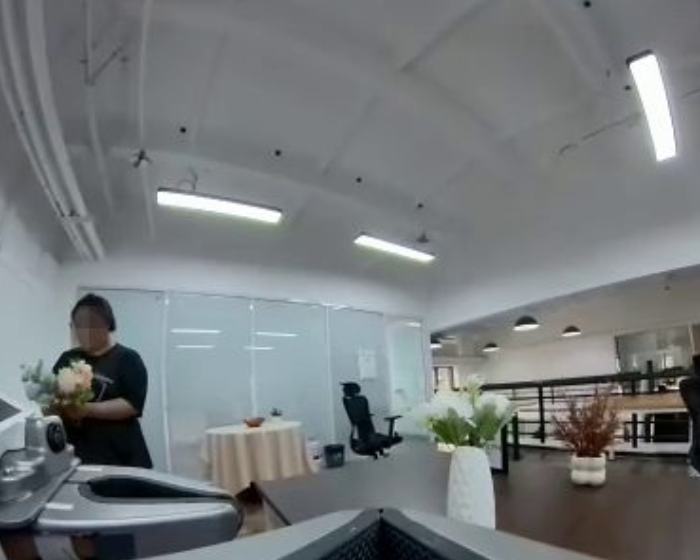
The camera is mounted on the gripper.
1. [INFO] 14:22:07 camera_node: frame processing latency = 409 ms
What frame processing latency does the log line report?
409 ms
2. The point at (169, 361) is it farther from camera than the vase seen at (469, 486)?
Yes.
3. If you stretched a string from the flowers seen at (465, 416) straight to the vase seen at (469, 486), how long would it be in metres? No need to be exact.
0.1 m.
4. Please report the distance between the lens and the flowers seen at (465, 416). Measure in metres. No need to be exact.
0.4 m.
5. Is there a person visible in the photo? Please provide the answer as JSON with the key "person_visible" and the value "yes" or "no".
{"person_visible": "yes"}
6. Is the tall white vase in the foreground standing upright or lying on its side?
The tall white vase is standing upright.
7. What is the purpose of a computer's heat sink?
A heat sink draws heat away from components such as the processor to keep them from overheating.
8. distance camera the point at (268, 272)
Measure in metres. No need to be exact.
4.1 m.
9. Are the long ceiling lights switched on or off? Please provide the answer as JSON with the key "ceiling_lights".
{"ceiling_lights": "on"}
